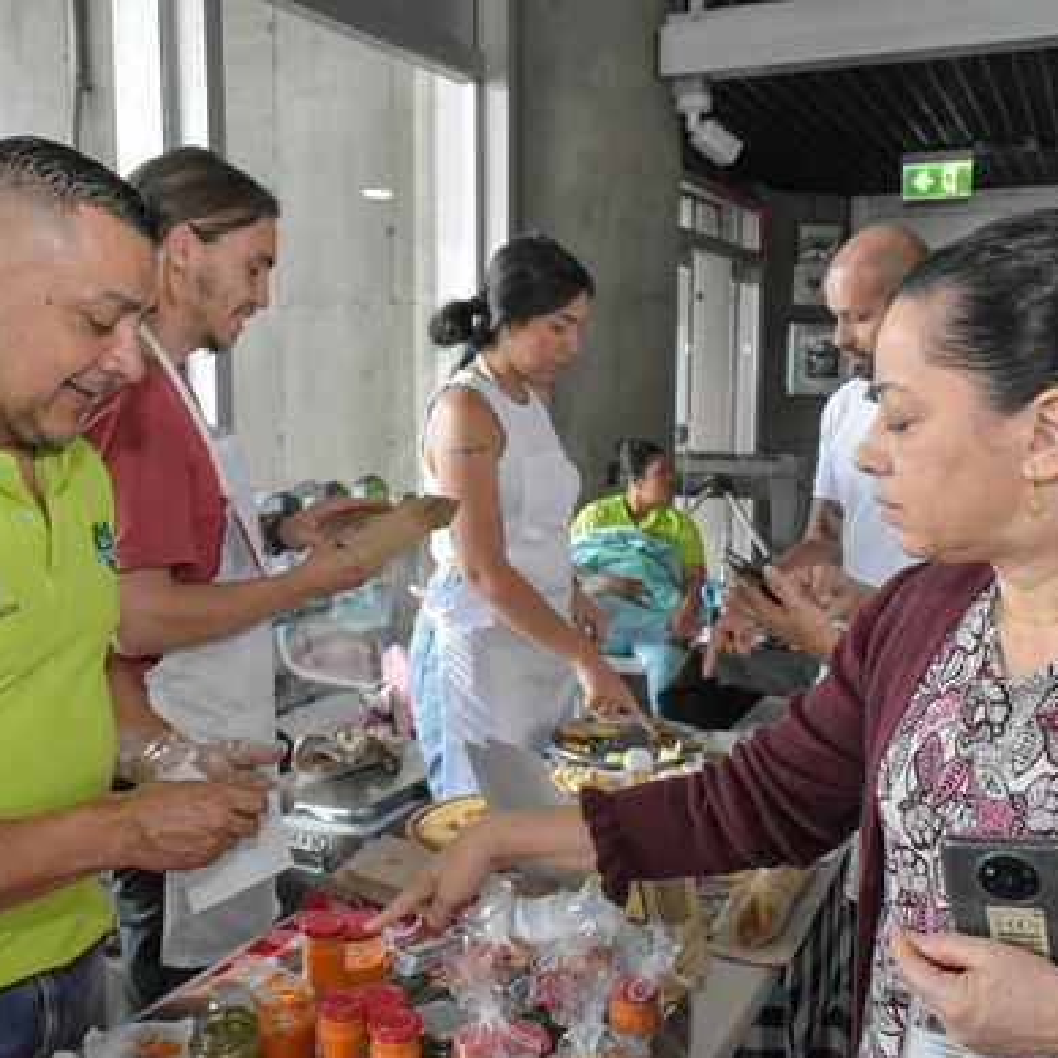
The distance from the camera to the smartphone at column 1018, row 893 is 3.3ft.
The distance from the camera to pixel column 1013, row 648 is 3.7ft.
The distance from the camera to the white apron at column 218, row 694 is 5.6ft.
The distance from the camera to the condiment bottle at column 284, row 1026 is 4.1ft.
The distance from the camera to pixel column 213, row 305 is 5.4ft.
